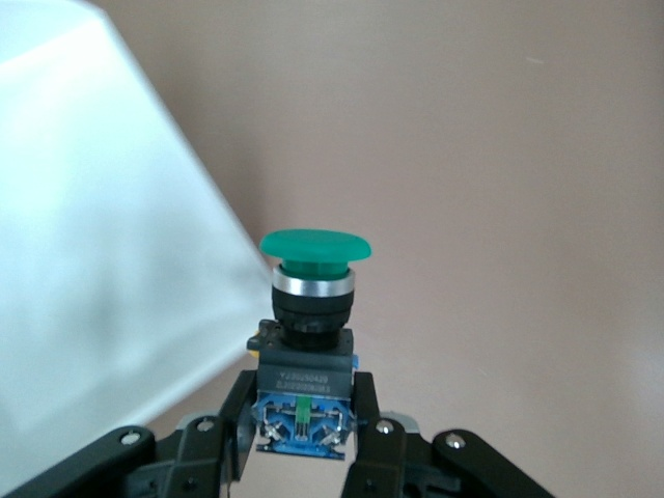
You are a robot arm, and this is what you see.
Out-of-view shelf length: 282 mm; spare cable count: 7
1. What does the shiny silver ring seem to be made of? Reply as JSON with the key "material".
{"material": "metal"}
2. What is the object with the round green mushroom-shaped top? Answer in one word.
Button
3. From the camera, how far is the button at column 313, row 247? Reply in plain English.
Roughly 5.1 inches.
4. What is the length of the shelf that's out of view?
The out-of-view shelf is 282 mm long.
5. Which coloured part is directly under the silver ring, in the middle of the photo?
A black collar is directly under the silver ring.
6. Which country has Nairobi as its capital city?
Nairobi is the capital city of Kenya.
